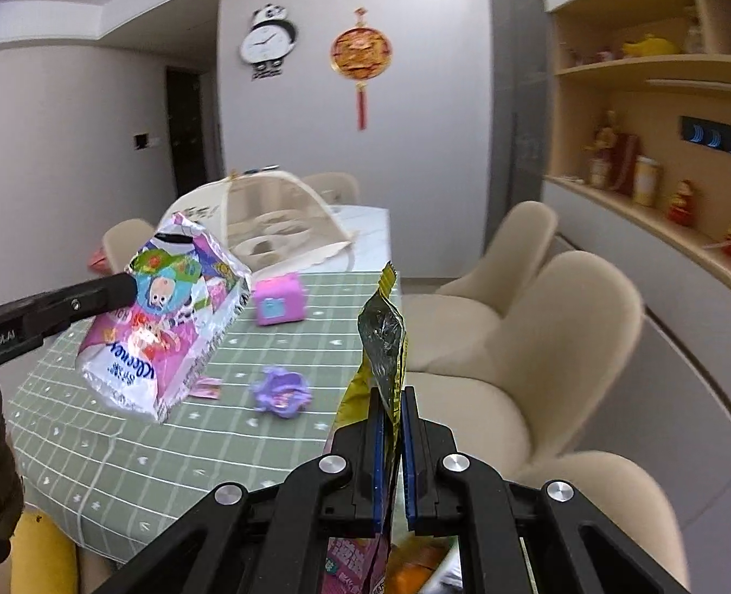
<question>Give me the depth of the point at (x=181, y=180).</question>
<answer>The camera is 3322 millimeters from the point at (x=181, y=180).</answer>
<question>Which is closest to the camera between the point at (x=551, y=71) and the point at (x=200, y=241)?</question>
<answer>The point at (x=200, y=241), by the look of it.</answer>
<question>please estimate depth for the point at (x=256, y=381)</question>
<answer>Roughly 494 millimeters from the viewpoint.</answer>
